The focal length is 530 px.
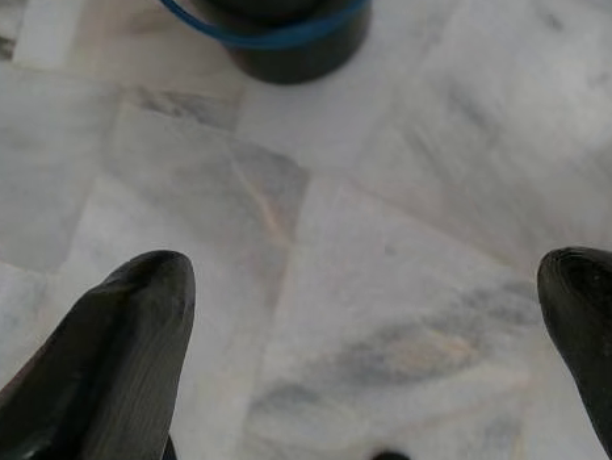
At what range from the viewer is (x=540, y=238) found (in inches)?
26.47

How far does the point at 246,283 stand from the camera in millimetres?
717

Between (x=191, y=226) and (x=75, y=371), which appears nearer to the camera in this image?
(x=75, y=371)

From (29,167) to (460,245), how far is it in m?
0.664

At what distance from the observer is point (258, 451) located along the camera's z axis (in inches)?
25.99

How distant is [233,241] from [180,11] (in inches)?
11.70

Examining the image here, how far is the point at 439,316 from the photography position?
2.181 ft

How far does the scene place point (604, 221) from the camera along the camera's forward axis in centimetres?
66.8

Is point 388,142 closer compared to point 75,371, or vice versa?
point 75,371

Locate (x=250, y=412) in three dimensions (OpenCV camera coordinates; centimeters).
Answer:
(-7.1, 23.3, 67.3)

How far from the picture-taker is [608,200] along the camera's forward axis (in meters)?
0.674

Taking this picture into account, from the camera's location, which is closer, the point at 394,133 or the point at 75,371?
the point at 75,371

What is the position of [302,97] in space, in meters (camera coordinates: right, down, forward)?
(-0.005, -0.189, 0.775)

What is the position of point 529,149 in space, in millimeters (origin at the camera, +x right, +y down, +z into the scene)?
(293, -105, 705)

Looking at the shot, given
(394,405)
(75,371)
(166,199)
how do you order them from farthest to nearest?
(166,199), (394,405), (75,371)

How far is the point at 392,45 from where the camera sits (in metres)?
0.772

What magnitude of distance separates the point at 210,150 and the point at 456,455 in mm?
517

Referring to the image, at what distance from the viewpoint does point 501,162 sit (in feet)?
2.316

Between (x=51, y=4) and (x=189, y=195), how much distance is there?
449mm

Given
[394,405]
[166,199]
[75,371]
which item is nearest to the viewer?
[75,371]

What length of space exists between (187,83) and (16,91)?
304 millimetres

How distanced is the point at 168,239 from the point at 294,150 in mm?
219

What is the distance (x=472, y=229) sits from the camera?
68.8 cm
